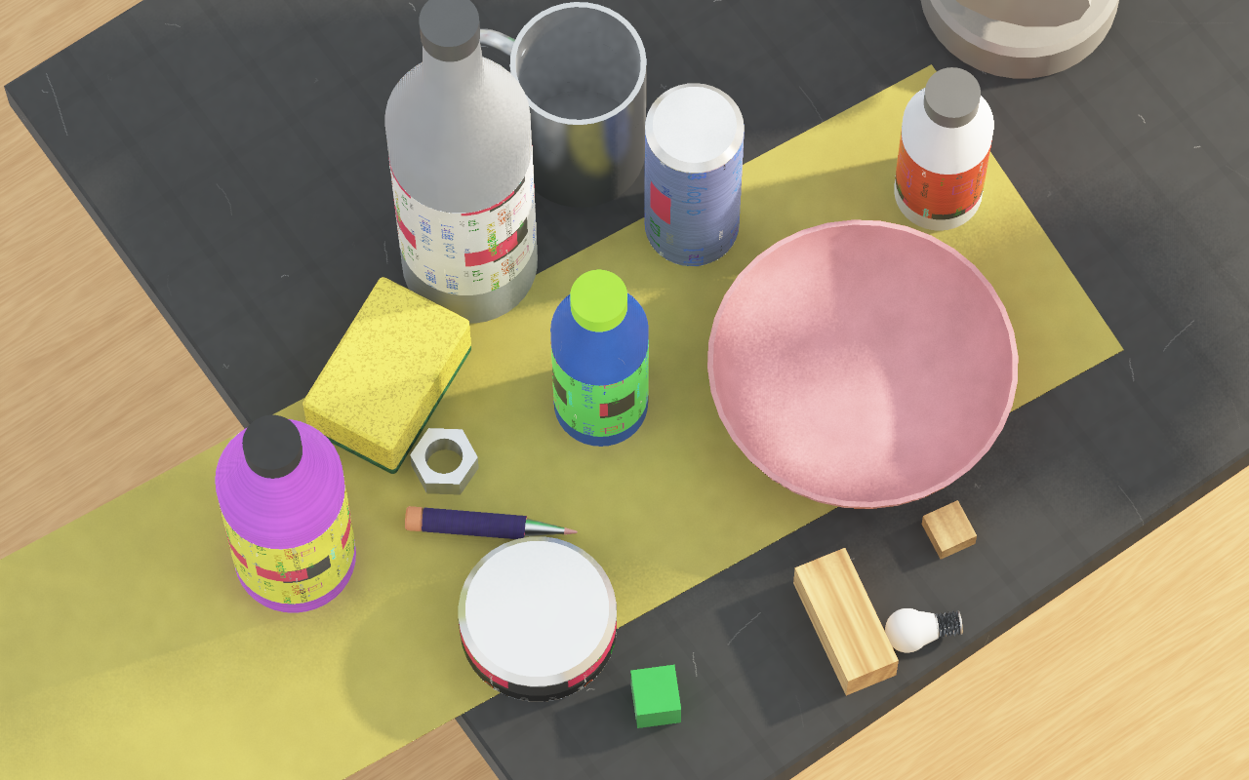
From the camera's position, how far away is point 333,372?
246.4 cm

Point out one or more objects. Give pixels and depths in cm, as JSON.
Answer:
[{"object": "block", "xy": [656, 696], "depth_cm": 241.3}]

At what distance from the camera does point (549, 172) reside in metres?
2.510

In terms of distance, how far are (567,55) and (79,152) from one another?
0.284 metres

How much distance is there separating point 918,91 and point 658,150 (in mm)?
222

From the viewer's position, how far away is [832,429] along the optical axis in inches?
97.99

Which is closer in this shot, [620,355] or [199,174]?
[620,355]

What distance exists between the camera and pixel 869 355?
8.220ft

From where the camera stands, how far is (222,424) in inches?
127.44

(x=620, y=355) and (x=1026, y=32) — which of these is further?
(x=1026, y=32)

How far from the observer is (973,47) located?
255.1cm

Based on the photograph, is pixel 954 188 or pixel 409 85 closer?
pixel 409 85

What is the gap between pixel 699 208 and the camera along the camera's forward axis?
2452mm

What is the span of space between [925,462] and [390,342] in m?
0.300

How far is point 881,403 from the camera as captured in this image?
2.495 metres

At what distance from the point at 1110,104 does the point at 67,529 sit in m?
0.635

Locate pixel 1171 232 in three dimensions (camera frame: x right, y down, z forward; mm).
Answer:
(307, -88, 2538)

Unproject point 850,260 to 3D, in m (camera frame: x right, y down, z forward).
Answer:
(0.125, -0.072, 2.509)
